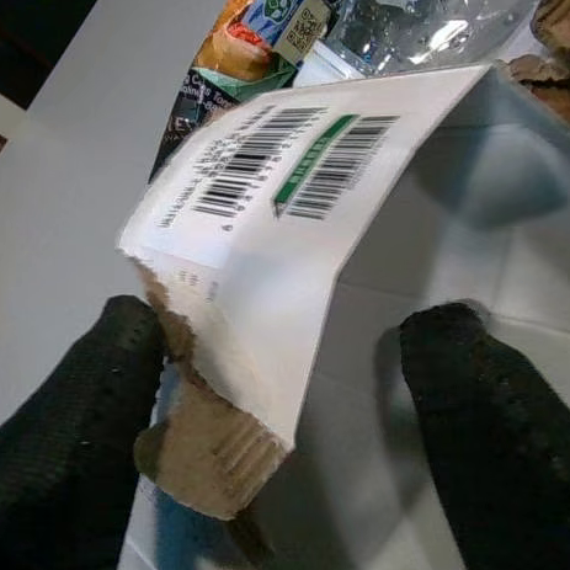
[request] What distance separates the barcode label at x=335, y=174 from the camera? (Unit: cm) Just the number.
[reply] 9.1
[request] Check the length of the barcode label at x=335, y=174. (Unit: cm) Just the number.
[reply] 2.3
